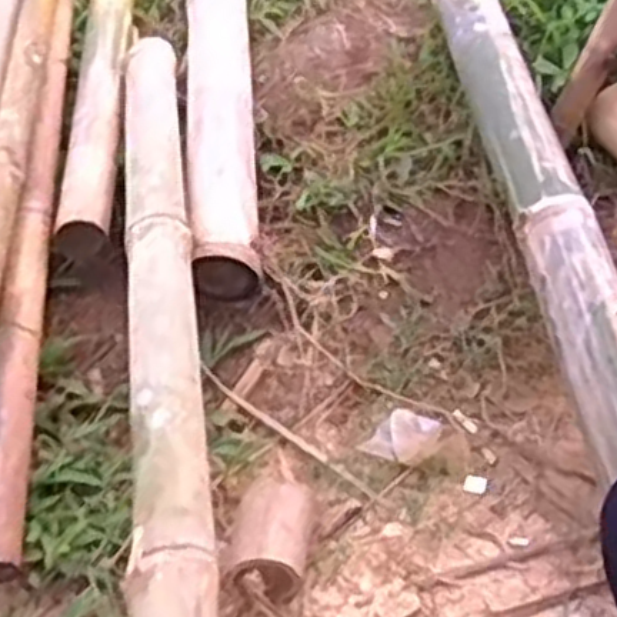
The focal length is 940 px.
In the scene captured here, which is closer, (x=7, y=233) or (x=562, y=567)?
(x=562, y=567)

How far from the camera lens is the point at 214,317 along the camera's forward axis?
3.581 ft

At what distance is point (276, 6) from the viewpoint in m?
1.33

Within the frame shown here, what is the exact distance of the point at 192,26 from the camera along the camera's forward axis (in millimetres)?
1307

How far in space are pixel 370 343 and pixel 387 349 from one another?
0.02 meters

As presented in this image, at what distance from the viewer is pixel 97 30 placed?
1.33 m

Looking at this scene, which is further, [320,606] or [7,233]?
[7,233]

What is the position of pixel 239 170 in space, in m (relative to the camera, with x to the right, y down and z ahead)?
(-0.076, -0.160, 1.107)

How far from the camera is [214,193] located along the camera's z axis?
1.08 m

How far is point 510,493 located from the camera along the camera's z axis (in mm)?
890

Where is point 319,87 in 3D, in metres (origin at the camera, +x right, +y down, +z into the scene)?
(0.015, -0.287, 1.224)

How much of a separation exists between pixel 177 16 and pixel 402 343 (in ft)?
2.13

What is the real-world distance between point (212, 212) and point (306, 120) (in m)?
0.22

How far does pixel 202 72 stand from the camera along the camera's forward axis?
124.4 centimetres

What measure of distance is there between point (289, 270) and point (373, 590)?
38.2 cm

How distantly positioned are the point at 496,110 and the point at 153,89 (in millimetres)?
437

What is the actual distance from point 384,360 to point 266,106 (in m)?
0.41

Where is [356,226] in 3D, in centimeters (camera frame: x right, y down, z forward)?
(5.9, -9.9, 113.0)

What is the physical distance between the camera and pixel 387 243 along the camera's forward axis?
111.5 centimetres

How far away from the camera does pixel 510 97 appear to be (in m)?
1.01
